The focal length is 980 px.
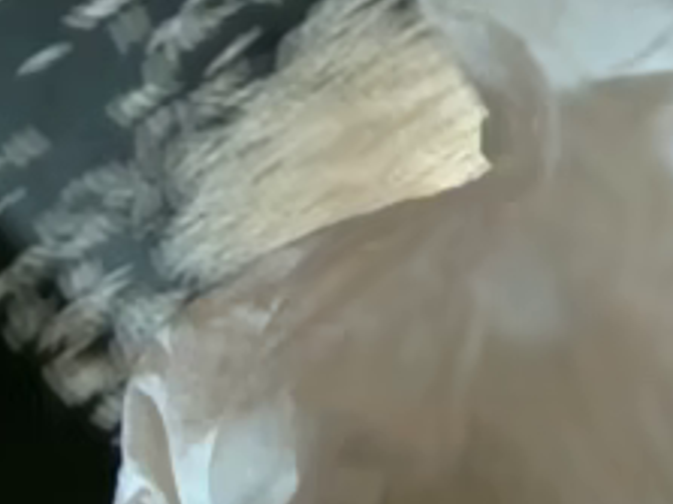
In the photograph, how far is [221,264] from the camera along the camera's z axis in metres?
0.199

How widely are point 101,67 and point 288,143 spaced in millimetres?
40

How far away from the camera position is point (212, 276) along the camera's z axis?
200 mm

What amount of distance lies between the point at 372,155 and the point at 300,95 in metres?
0.018

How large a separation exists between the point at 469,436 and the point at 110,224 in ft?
0.370

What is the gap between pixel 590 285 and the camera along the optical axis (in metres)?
0.111

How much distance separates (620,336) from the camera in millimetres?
113

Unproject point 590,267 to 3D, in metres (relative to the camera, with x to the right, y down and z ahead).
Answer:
(0.028, 0.002, 0.111)

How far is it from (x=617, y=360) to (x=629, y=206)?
18mm

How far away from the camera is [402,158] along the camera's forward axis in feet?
0.612

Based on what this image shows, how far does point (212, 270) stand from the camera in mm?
200

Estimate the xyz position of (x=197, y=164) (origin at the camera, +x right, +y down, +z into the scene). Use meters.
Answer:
(-0.028, -0.017, 0.194)

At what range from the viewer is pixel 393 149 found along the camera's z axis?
186mm

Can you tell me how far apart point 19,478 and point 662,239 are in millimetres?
167

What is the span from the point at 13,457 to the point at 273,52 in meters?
0.112

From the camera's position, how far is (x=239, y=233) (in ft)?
0.645

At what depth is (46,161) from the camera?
0.654 ft

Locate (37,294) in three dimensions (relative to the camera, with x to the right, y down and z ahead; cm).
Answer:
(-6.4, 0.9, 20.9)
